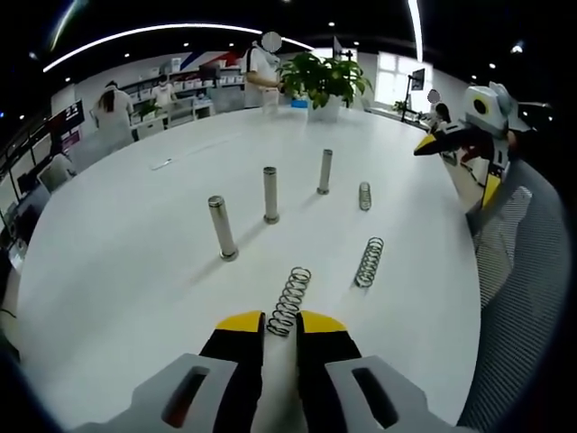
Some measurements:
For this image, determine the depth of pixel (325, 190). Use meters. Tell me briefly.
Around 0.247 metres.
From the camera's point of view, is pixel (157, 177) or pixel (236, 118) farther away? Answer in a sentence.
The farther one is pixel (236, 118).
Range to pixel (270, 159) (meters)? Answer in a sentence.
It's roughly 0.344 metres from the lens.
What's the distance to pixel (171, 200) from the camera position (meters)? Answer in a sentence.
I'd say 0.236 metres.
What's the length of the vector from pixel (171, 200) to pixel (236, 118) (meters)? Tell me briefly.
0.724 metres
